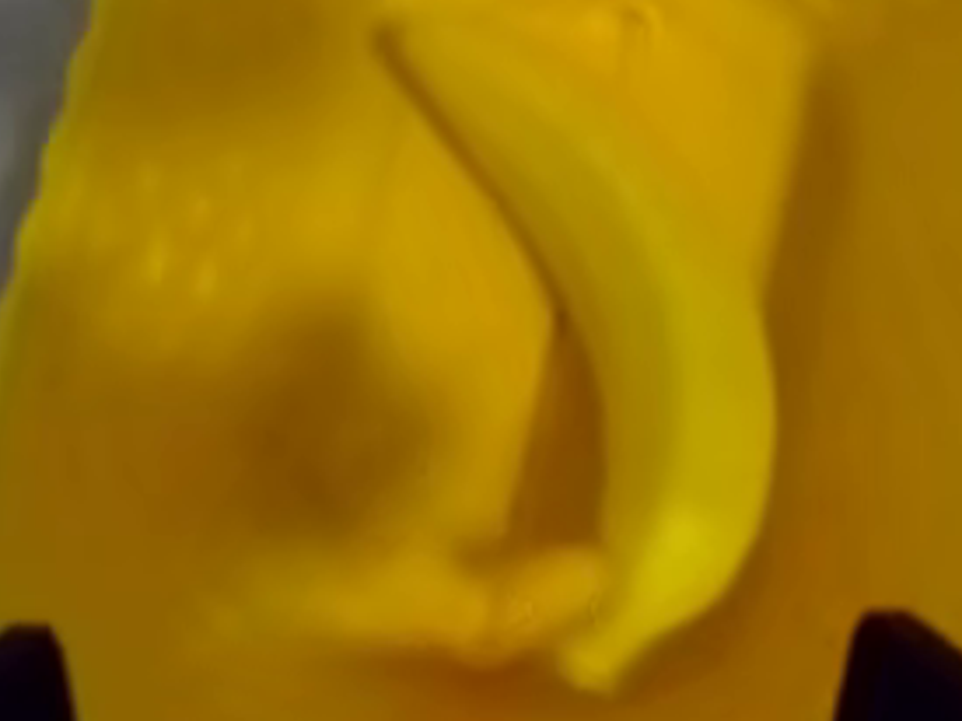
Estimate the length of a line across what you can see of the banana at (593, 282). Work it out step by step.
Physical size ≈ 14.1 cm
Opposite edges: (545, 52), (668, 630)
Size in the image = √((668 − 545)² + (630 − 52)²) = 591 px
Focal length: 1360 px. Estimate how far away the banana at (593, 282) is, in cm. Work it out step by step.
Distance = focal length × physical size ÷ size in the image = 1360 × 14.1 ÷ 591 = 32.4 cm
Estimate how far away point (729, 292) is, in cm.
31.4
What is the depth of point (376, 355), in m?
0.318
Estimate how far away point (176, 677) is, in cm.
23.0
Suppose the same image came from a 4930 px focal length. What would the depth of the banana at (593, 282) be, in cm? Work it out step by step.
Distance = focal length × physical size ÷ size in the image = 4930 × 14.1 ÷ 591 = 117.6 cm
